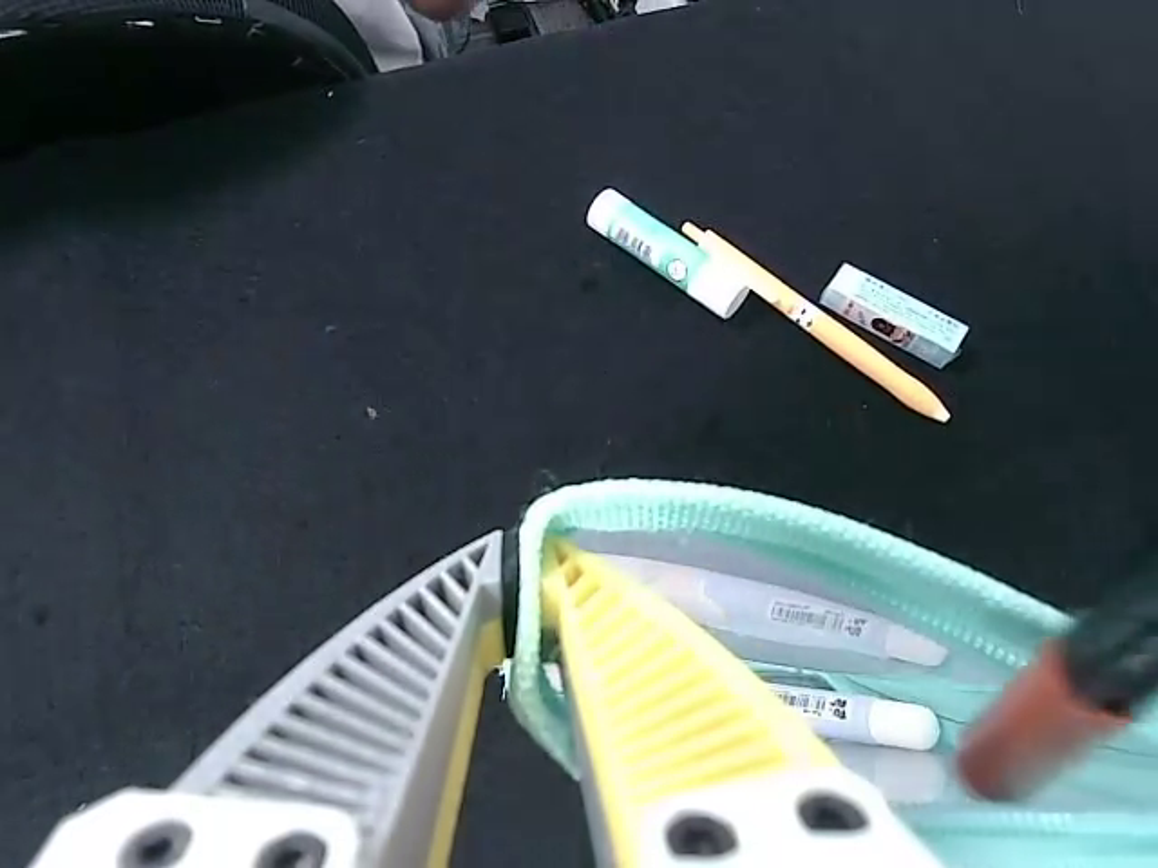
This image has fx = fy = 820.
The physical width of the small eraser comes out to 2 cm.
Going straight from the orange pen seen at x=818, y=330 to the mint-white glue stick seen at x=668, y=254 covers 6 cm.
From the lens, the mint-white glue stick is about 30 cm away.
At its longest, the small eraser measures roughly 5 cm.
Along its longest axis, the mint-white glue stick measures 7 cm.
